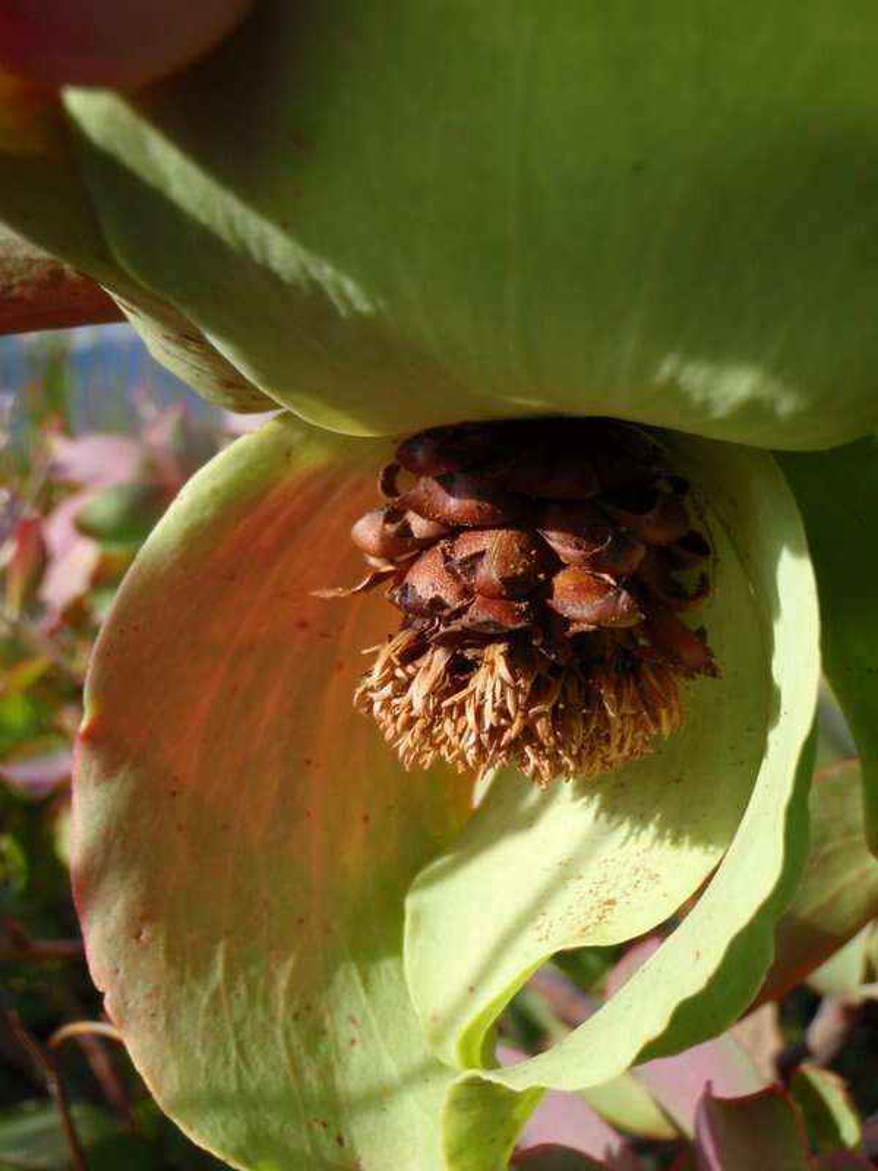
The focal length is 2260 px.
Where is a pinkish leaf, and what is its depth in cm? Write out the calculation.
Position in the image: (700, 1075)
Endpoints: (648, 1089), (754, 1064)
Size in the image = √((754 - 648)² + (1089 - 1064)²) = 109 px
Physical size ≈ 1.8 cm
Distance = focal length · physical size / size in the image = 2260 · 1.8 / 109 = 37.3 cm
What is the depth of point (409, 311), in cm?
26.5
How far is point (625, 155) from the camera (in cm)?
24.6
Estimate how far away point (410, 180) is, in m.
0.251
